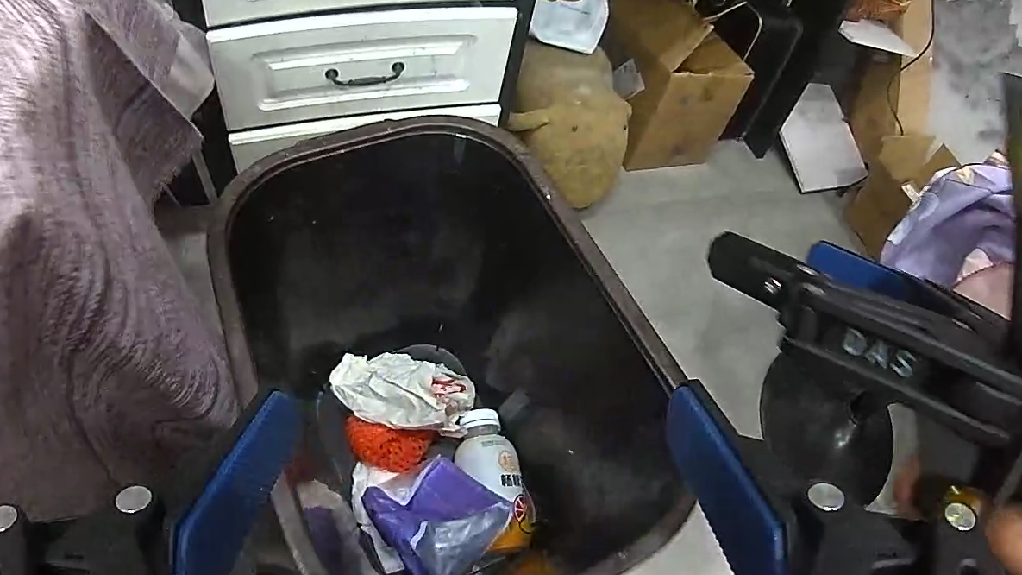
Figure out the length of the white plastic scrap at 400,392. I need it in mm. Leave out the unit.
136
